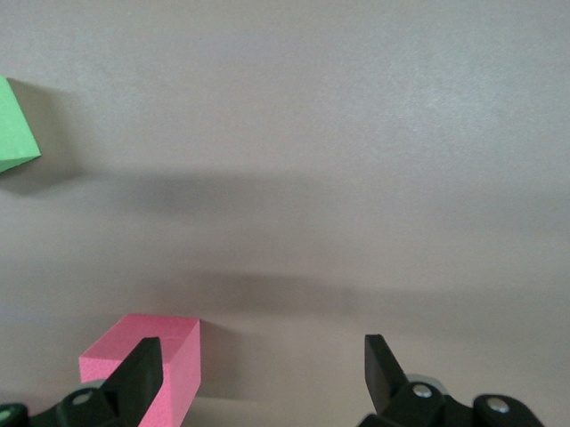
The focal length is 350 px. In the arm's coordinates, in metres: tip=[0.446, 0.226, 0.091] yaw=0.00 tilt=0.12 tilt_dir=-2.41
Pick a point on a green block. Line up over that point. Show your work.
Green block: at (19, 147)
Spot straight below the gripper: (282, 269)
Error right in the picture: about -0.181 m
Error up in the picture: about 0.092 m
Picture right, in the arm's axes = (cos(yaw), sin(yaw)) = (cos(0.00), sin(0.00)) = (1.000, 0.000)
Picture up, in the arm's axes = (-sin(yaw), cos(yaw)) = (0.000, 1.000)
Move = error right * picture right + error up * picture up = -0.181 * (1.000, 0.000) + 0.092 * (0.000, 1.000) = (-0.181, 0.092) m
New position = tip + move = (0.446, 0.226) + (-0.181, 0.092) = (0.265, 0.318) m
Distance to move = sqrt((-0.181)^2 + 0.092^2) = 0.203 m
Lined up before moving (within 0.02 m)? 0.203 >= 0.02, so no
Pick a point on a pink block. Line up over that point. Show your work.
Pink block: at (179, 333)
Spot straight below the gripper: (282, 269)
Error right in the picture: about -0.075 m
Error up in the picture: about -0.043 m
Picture right, in the arm's axes = (cos(yaw), sin(yaw)) = (cos(0.00), sin(0.00)) = (1.000, 0.000)
Picture up, in the arm's axes = (-sin(yaw), cos(yaw)) = (0.000, 1.000)
Move = error right * picture right + error up * picture up = -0.075 * (1.000, 0.000) + (-0.043) * (0.000, 1.000) = (-0.075, -0.043) m
New position = tip + move = (0.446, 0.226) + (-0.075, -0.043) = (0.371, 0.183) m
Distance to move = sqrt((-0.075)^2 + (-0.043)^2) = 0.086 m
Lined up before moving (within 0.02 m)? 0.086 >= 0.02, so no
